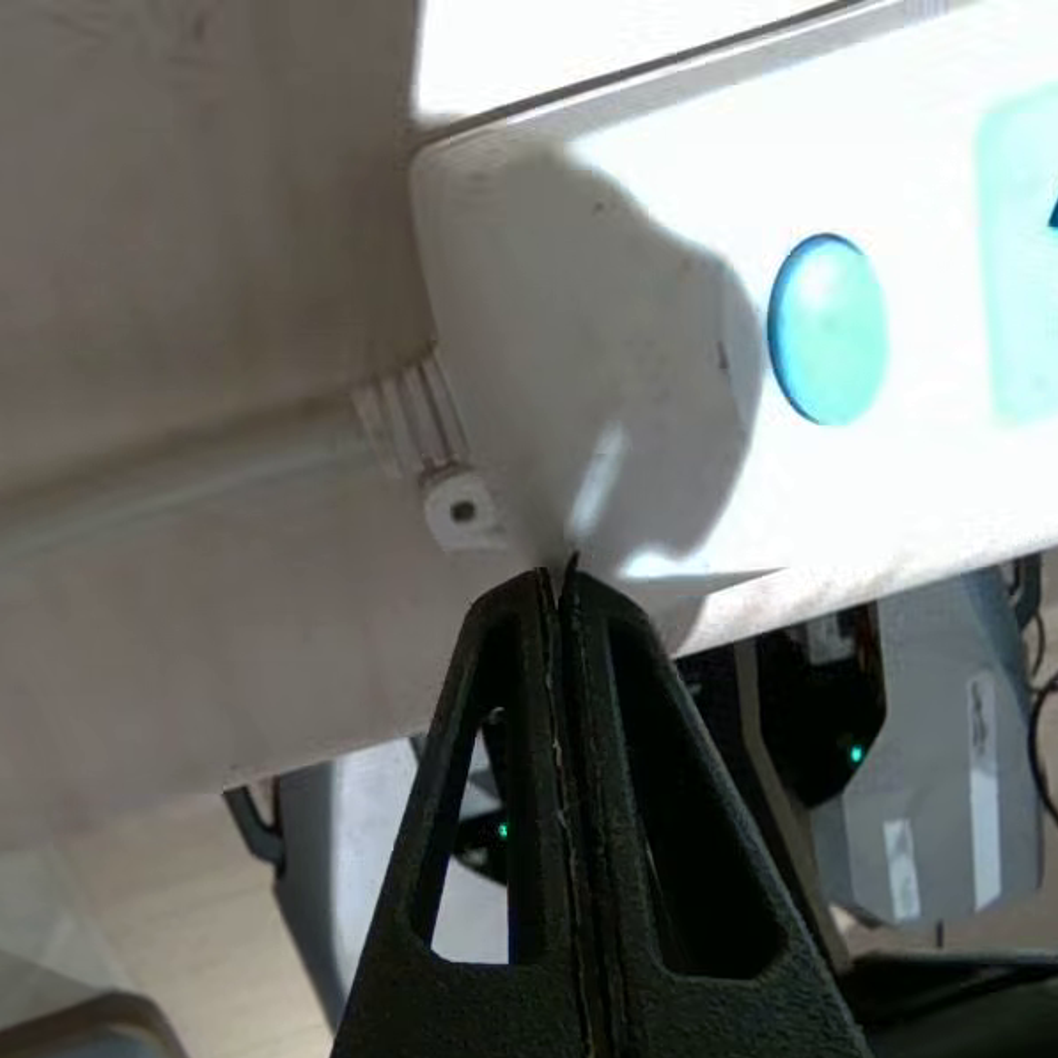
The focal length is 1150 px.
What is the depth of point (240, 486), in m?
0.14
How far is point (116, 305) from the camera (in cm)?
13.2
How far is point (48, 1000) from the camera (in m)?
1.10
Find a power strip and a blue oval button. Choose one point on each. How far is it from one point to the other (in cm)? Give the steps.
Power strip: pixel (925, 286), depth ≈ 12.3 cm
Blue oval button: pixel (824, 312), depth ≈ 12.1 cm
Difference across the image ≈ 1.2 cm
Depth difference = 12.3 - 12.1 = 0.2 cm
Distance = sqrt(difference across the image^2 + depth difference^2) = sqrt(1.2^2 + 0.2^2) = 1.2 cm
